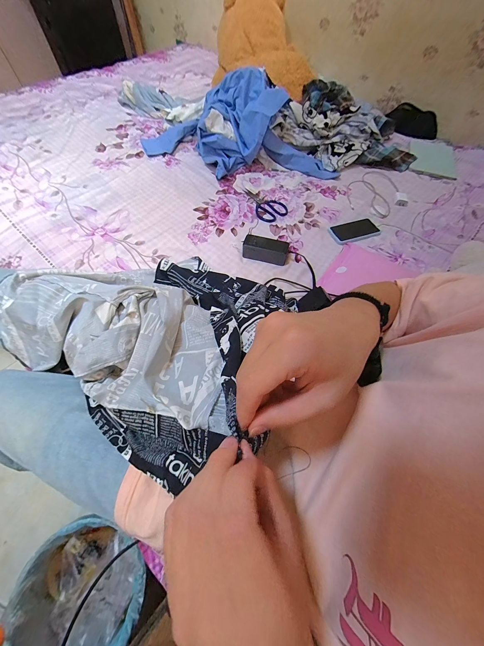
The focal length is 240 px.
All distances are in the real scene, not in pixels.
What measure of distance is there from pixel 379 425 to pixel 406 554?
0.306 ft

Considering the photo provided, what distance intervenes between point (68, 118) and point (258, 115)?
0.852 m

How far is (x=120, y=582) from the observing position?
1.695 feet

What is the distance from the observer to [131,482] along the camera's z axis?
305 mm

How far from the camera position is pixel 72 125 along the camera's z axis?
0.988 metres

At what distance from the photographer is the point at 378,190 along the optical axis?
35.73 inches

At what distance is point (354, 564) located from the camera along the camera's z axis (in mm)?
185

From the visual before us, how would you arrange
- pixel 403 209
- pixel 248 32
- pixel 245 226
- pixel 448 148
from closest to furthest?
pixel 245 226 < pixel 403 209 < pixel 248 32 < pixel 448 148

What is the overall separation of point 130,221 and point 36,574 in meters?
0.882

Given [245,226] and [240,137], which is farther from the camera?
[240,137]

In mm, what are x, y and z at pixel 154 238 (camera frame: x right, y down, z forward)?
(-264, -254, 712)

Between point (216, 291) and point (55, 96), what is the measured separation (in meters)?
1.373

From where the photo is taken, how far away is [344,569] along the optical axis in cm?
19.2

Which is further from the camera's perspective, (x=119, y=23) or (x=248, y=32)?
(x=119, y=23)

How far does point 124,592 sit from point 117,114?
5.463 feet

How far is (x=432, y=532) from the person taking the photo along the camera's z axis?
0.158 metres

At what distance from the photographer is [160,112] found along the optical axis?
1008 mm

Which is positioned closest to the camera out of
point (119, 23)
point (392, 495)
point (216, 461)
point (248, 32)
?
point (216, 461)

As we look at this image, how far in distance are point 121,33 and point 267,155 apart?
1.793m

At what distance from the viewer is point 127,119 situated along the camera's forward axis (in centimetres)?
103.8

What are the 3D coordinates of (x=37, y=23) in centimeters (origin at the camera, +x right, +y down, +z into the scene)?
(-122.1, -178.9, 140.8)

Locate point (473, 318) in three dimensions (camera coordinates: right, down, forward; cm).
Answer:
(25.3, -0.5, 25.8)

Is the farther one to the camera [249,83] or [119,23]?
[119,23]
